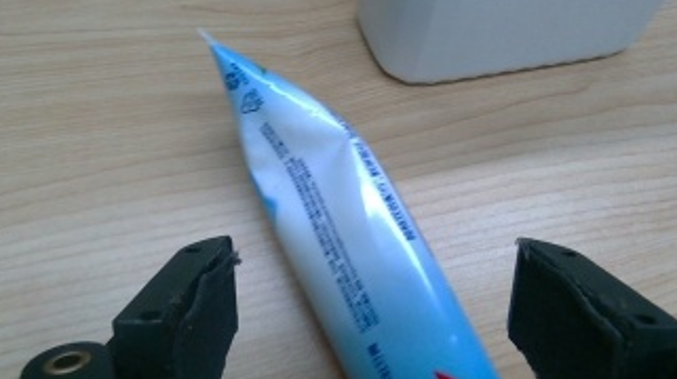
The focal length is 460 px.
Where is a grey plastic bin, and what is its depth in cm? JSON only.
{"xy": [505, 26], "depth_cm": 19.6}
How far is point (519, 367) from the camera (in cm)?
16.3
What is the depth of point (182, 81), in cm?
21.6
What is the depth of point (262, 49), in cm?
22.9
